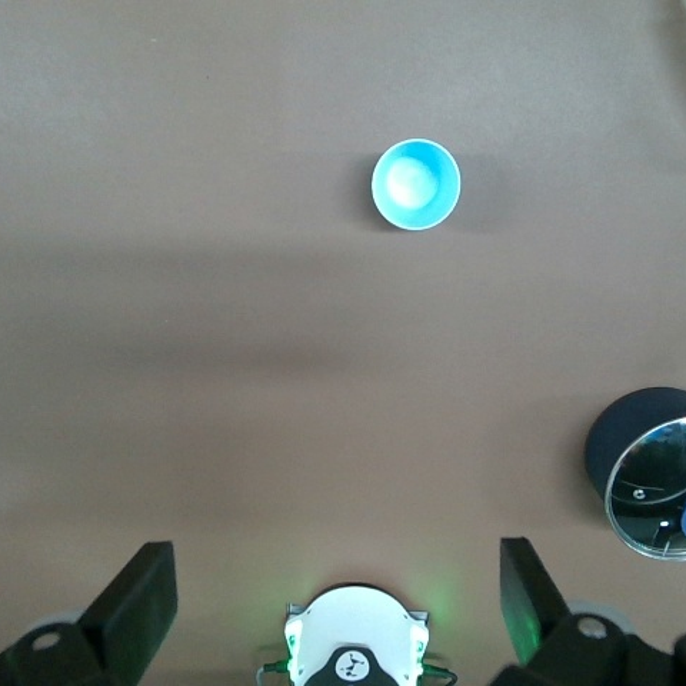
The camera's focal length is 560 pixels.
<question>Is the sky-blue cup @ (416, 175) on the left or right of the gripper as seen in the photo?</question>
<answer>right</answer>
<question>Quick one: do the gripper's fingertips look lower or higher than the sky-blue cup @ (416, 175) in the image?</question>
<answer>lower</answer>
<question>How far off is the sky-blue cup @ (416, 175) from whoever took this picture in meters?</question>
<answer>0.537</answer>
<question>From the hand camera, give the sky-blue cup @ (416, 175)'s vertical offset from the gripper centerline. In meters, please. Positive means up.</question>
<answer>0.180</answer>
